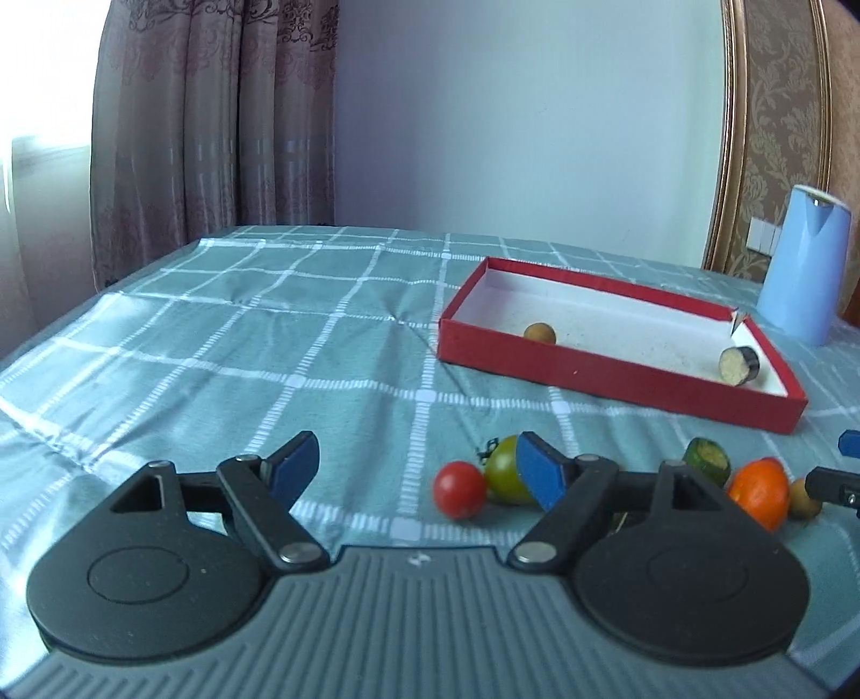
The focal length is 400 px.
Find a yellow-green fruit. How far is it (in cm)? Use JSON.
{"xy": [506, 486], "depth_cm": 17.2}
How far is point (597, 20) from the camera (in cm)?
80.7
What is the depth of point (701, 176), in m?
0.887
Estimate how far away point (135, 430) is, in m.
0.197
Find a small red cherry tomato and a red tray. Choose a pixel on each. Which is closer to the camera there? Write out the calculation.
Small red cherry tomato: at (458, 484), depth ≈ 16.9 cm
Red tray: at (643, 346), depth ≈ 33.7 cm
Comparison: 16.9 < 33.7
Closer: small red cherry tomato
